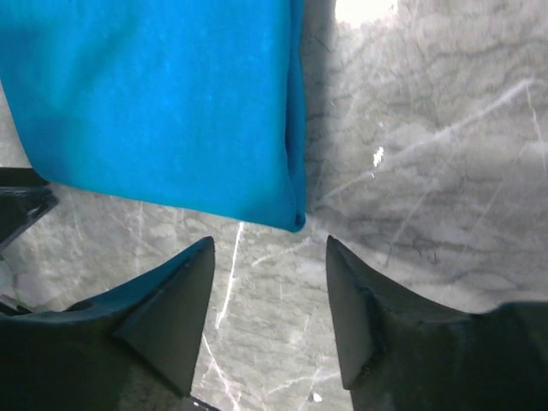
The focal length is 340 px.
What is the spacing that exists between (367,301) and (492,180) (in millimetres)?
74

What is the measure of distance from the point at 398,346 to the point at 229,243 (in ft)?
0.502

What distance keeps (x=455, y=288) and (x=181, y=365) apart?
0.112 m

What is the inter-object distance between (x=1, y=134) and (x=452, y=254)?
13.75 inches

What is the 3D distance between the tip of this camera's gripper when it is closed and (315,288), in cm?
4.7

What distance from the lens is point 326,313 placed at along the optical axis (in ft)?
0.602

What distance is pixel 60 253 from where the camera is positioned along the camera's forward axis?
0.322m

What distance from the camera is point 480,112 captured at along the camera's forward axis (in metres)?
0.112

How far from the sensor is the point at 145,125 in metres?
0.161

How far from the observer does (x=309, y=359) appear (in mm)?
206

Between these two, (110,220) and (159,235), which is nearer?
(159,235)

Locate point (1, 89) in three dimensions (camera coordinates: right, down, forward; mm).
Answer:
(-210, -86, 250)

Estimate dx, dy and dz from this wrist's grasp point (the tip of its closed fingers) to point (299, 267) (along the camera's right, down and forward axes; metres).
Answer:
(0.015, 0.015, 0.030)

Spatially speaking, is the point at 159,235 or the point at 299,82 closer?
the point at 299,82

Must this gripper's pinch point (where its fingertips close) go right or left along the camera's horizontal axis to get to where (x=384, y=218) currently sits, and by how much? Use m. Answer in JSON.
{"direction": "right", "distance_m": 0.050}

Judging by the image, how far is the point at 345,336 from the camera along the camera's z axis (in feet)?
0.326

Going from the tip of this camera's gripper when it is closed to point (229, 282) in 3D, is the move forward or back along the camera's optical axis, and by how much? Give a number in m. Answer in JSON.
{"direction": "forward", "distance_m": 0.065}

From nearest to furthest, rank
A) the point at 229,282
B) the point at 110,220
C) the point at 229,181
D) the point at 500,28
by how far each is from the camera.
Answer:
the point at 500,28 < the point at 229,181 < the point at 229,282 < the point at 110,220

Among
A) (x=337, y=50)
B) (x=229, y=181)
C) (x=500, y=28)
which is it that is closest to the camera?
(x=500, y=28)

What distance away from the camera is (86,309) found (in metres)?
0.071

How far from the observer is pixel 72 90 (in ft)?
0.583

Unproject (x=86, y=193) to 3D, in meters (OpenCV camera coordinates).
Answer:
(-0.147, -0.008, 0.254)

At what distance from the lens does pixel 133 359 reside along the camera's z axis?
0.068 m

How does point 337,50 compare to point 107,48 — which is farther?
point 107,48

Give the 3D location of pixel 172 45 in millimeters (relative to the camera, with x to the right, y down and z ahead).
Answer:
(-44, -64, 136)

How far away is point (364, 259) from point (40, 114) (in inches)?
7.99

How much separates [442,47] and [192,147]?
105 mm
